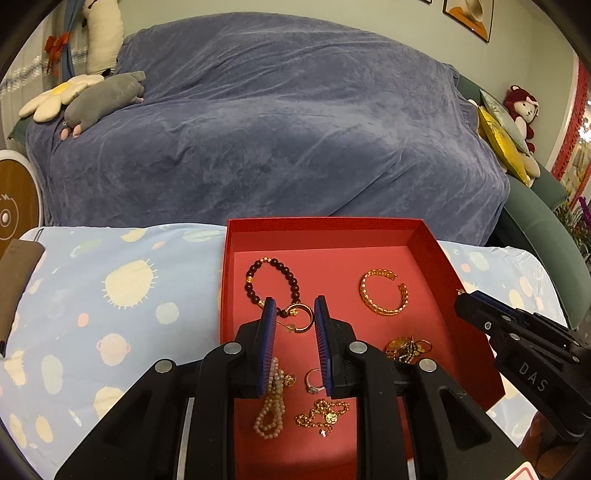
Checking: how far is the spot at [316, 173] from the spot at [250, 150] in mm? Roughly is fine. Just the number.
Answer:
204
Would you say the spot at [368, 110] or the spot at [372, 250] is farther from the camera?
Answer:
spot at [368, 110]
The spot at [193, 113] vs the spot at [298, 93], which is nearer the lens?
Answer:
spot at [193, 113]
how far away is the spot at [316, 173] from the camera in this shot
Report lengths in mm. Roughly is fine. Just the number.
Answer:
656
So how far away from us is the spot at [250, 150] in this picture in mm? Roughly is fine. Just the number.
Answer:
605
